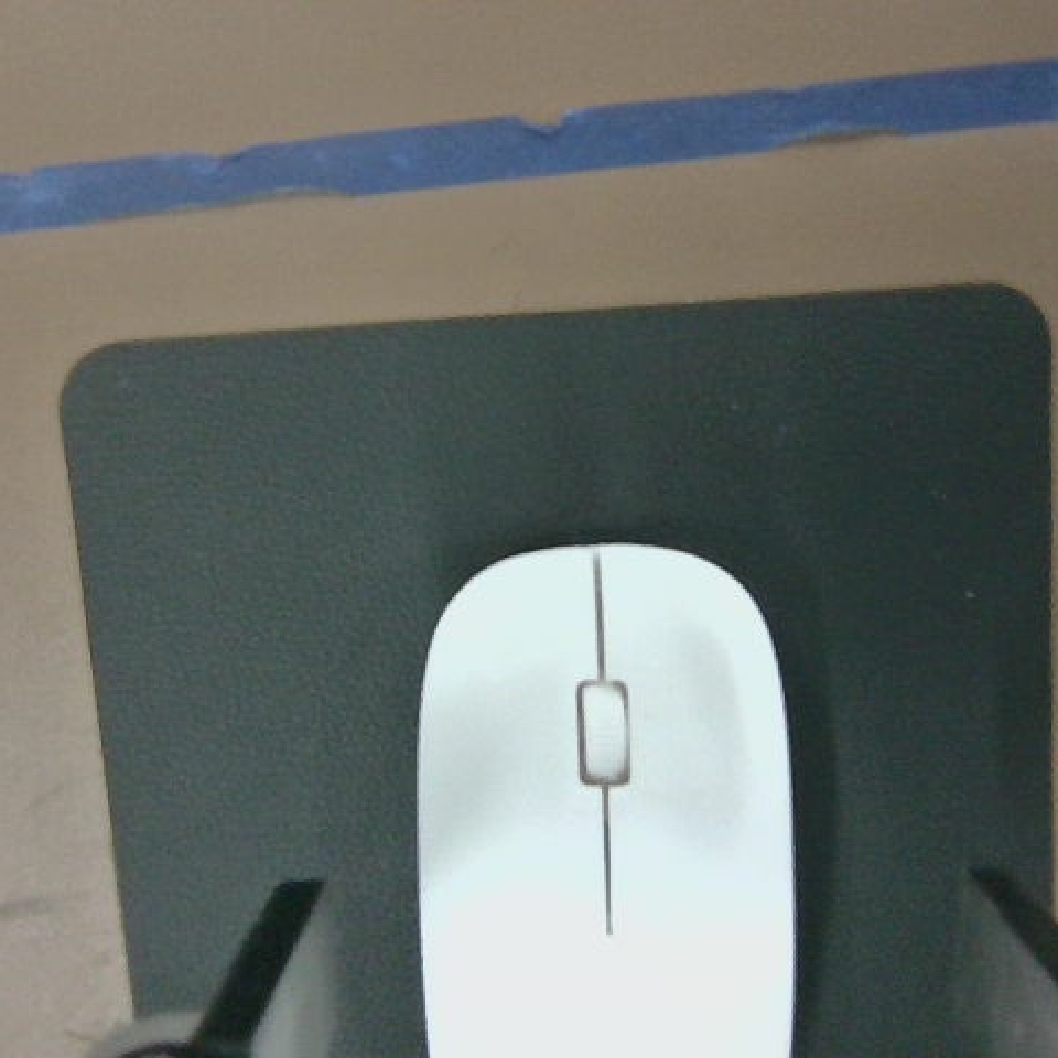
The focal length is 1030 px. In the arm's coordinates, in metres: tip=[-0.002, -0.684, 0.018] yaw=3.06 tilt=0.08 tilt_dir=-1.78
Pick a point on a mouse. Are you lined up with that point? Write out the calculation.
Mouse: at (605, 792)
Where the gripper would land: (636, 891)
Error right in the image ≈ -0.004 m
Error up in the image ≈ 0.017 m
Image right, in the arm's axes = (cos(yaw), sin(yaw)) = (cos(3.06), sin(3.06)) = (-0.997, 0.082)
Image up, in the arm's axes = (-sin(yaw), cos(yaw)) = (-0.082, -0.997)
Move = error right * image right + error up * image up = -0.004 * (-0.997, 0.082) + 0.017 * (-0.082, -0.997) = (0.003, -0.017) m
Target = tip + move = (-0.002, -0.684) + (0.003, -0.017) = (0.001, -0.701) m
Length of the move = sqrt(0.003^2 + (-0.017)^2) = 0.017 m
Lined up (within 0.02 m)? 0.017 < 0.02, so yes
